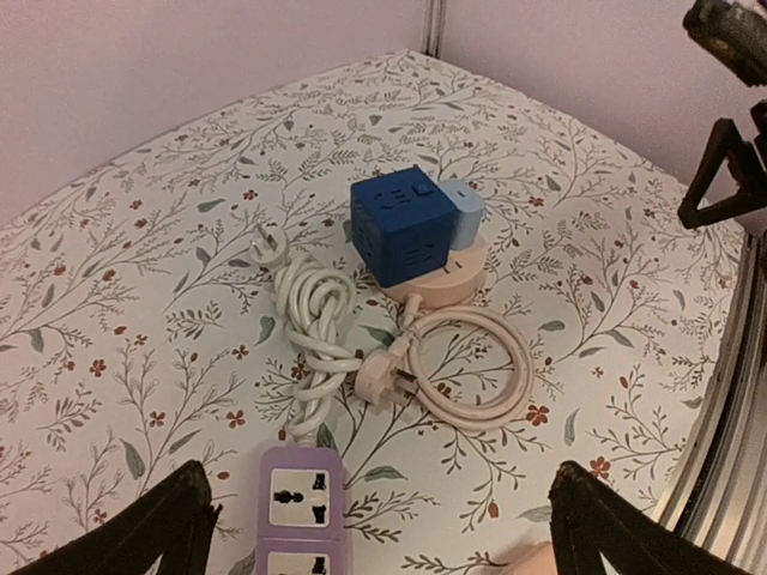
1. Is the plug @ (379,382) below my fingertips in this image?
No.
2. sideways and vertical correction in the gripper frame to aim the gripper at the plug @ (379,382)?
The gripper should go 0.1 in left and 3.1 in down.
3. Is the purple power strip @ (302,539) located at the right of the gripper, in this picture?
no
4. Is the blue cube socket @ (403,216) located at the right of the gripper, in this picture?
yes
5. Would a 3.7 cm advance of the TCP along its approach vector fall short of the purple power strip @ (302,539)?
yes
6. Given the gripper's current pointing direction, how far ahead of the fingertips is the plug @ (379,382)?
Looks like 5.6 in.
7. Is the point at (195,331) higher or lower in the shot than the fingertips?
In the shot, the point at (195,331) appears higher than the fingertips.
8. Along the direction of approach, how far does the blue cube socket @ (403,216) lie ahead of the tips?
About 8.0 in along the axis.
